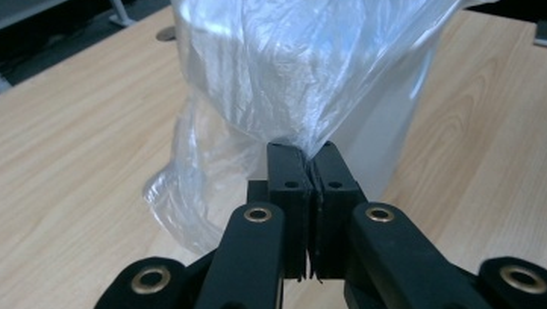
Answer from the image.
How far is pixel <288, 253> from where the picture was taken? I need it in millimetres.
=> About 85 millimeters.
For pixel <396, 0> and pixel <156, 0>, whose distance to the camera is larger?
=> Pixel <156, 0> is the farther one.
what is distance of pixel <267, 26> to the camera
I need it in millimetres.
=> Roughly 128 millimeters from the viewpoint.
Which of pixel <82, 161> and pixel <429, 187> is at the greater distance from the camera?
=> I think pixel <82, 161>.
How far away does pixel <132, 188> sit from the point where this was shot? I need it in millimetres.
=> Close to 294 millimeters.
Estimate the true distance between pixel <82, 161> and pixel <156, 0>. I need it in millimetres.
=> ~2242 millimeters
